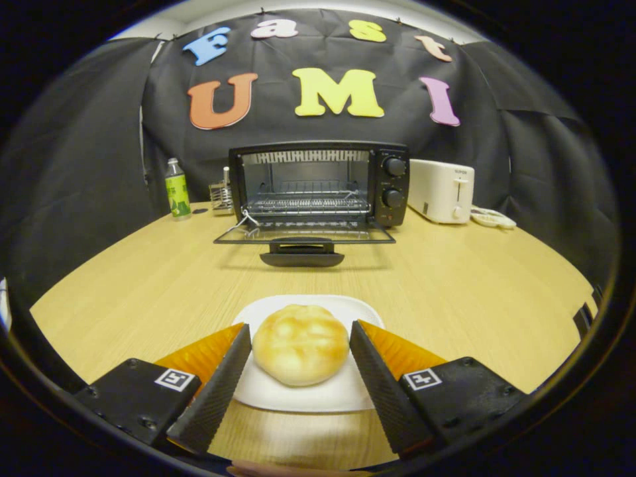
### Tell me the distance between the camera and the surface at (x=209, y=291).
Roughly 23.7 cm.

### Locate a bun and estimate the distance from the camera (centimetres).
(x=300, y=344), 12.1 cm

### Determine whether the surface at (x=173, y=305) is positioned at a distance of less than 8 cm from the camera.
No.

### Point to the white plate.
(x=297, y=393)

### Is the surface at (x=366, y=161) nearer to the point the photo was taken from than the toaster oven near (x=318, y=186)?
Yes.

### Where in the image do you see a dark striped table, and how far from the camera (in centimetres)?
Not in frame.

